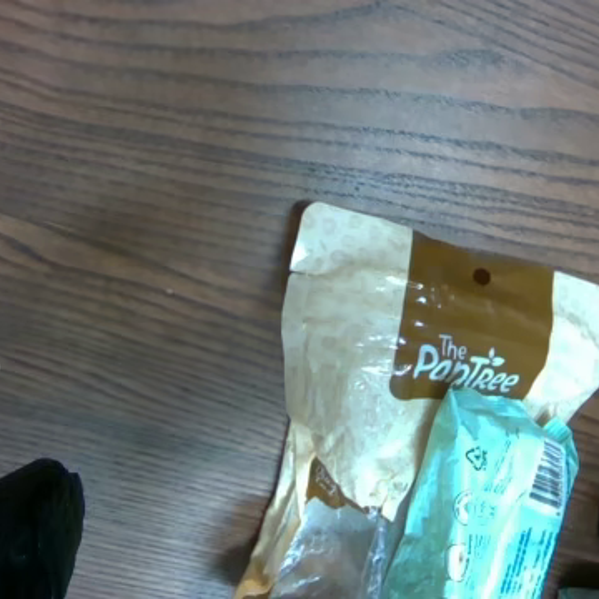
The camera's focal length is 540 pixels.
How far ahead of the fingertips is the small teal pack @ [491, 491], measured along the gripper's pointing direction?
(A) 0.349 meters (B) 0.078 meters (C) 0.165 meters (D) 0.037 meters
(B) 0.078 meters

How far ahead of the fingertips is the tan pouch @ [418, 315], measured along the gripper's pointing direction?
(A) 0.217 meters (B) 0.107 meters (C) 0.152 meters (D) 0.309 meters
(B) 0.107 meters

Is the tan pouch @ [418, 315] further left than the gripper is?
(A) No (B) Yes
(A) No

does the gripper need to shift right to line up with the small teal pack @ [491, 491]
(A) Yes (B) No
(A) Yes

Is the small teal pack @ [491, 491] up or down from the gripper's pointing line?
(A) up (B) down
(B) down

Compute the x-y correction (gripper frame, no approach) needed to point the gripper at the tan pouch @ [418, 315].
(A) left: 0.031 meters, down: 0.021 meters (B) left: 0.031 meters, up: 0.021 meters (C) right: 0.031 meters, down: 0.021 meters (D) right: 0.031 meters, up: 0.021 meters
(C) right: 0.031 meters, down: 0.021 meters

